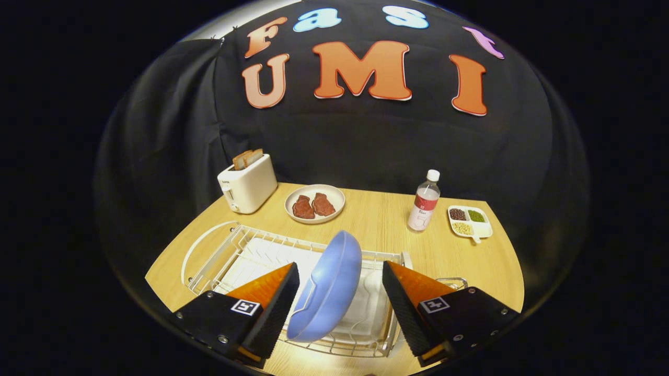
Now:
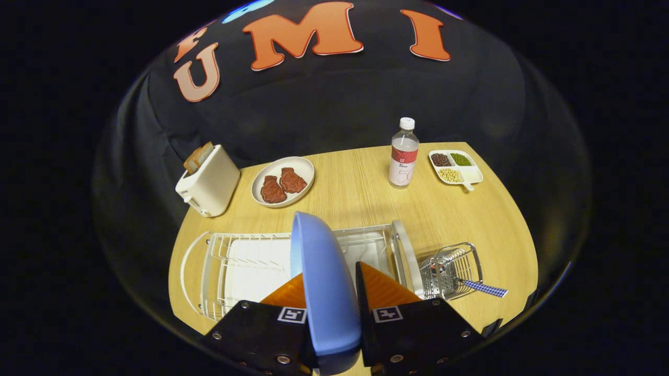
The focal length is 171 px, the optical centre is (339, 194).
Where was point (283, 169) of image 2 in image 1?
[317, 193]
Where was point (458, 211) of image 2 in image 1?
[461, 259]
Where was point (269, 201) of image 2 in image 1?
[298, 215]
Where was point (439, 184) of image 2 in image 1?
[450, 234]
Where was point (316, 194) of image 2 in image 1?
[341, 222]
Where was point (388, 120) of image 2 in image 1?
[417, 172]
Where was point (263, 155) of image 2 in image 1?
[301, 177]
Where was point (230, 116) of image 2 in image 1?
[285, 134]
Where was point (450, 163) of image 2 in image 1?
[466, 218]
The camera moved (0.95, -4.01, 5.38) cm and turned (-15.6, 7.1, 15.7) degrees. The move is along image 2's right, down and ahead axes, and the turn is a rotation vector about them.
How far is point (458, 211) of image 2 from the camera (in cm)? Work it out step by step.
Match in image 1: (461, 259)
Lens distortion: too large to triangulate
Depth ≈ 34.1 cm
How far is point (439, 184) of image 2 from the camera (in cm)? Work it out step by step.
Match in image 1: (450, 234)
Lens distortion: too large to triangulate
Depth ≈ 40.7 cm
